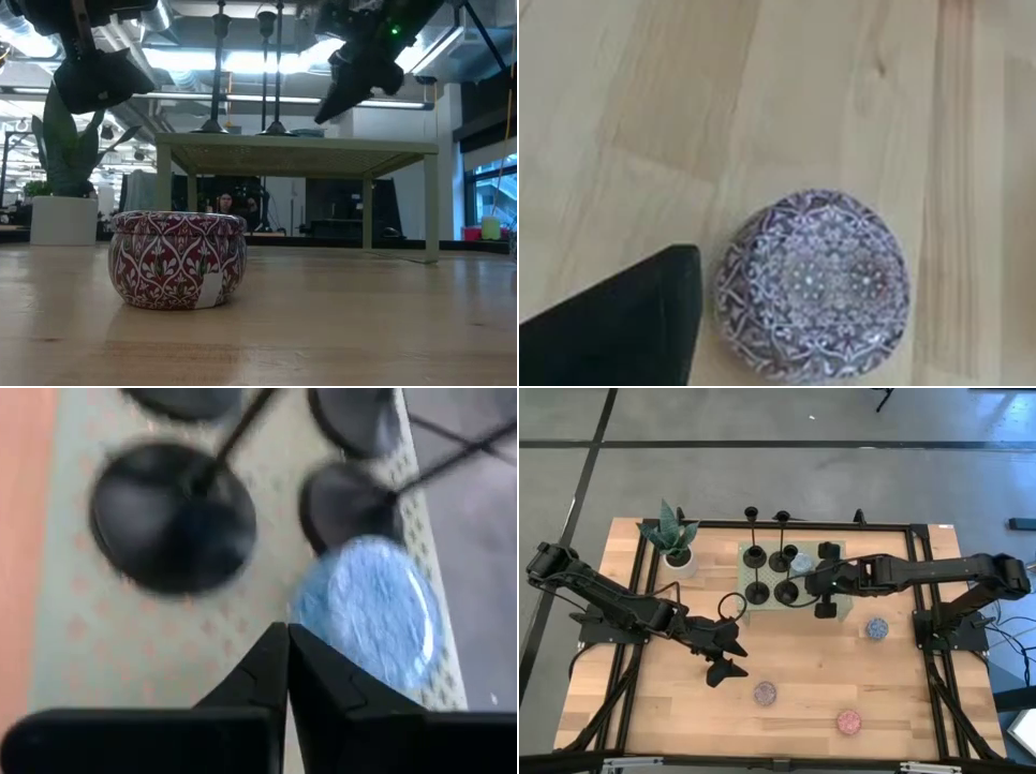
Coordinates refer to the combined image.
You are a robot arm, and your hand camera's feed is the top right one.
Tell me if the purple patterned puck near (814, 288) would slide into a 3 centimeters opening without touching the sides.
no

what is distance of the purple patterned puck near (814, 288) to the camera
I'd say 23.8 centimeters.

